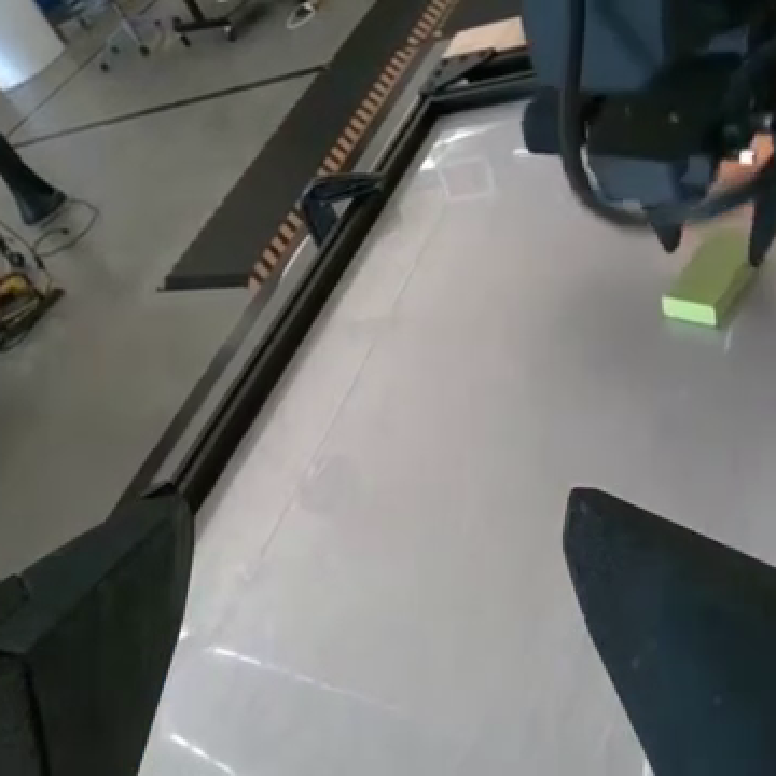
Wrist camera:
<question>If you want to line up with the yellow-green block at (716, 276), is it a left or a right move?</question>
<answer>right</answer>
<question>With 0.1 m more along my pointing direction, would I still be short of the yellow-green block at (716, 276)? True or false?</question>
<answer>true</answer>
